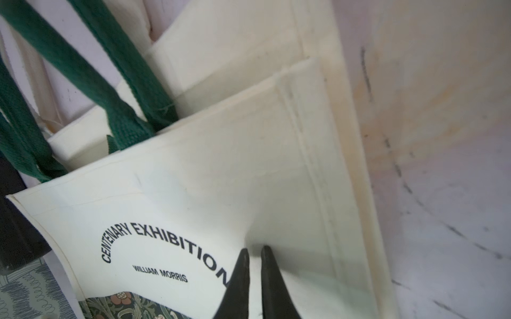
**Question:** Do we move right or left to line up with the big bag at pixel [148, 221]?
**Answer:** left

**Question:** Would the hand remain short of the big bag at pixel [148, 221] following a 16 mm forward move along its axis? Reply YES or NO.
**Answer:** YES

